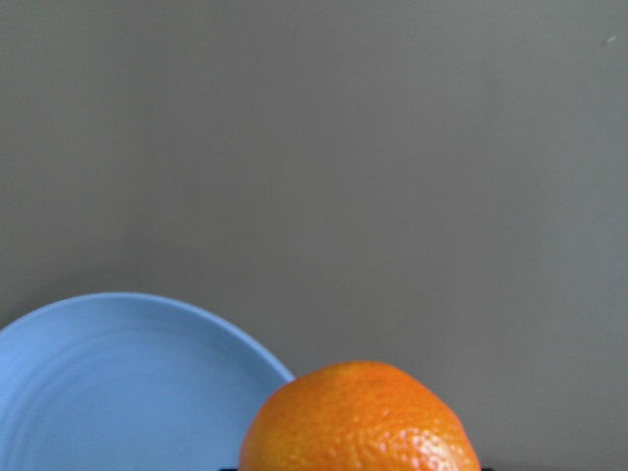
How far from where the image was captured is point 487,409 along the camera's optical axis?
0.226 m

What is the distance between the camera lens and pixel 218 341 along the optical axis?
0.750 feet

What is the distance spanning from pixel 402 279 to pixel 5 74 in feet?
0.862

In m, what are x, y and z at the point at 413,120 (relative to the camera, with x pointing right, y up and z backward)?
(0.052, 0.060, -0.239)

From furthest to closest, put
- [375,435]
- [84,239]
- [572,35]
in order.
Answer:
1. [84,239]
2. [572,35]
3. [375,435]

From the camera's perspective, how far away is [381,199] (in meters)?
0.239

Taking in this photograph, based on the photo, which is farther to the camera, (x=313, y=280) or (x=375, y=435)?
(x=313, y=280)

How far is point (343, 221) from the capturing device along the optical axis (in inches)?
9.50

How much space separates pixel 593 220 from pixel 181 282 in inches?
8.50

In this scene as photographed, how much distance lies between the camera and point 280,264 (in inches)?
9.62

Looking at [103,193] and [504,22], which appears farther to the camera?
[103,193]

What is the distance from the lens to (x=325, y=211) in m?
0.243

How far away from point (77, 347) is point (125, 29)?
0.596ft

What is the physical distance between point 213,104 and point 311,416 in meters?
0.188

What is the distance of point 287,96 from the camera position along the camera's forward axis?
249mm

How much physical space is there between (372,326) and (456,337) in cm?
4.3

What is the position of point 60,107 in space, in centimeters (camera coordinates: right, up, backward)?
(-14.9, 7.4, -26.5)

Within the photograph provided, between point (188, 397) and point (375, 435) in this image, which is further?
point (188, 397)

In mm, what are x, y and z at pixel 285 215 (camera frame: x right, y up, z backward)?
(-16, 10, -246)

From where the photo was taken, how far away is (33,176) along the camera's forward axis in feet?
0.869

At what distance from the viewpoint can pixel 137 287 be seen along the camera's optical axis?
0.832ft

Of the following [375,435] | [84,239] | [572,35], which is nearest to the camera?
[375,435]

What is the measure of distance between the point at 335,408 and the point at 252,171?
157 mm
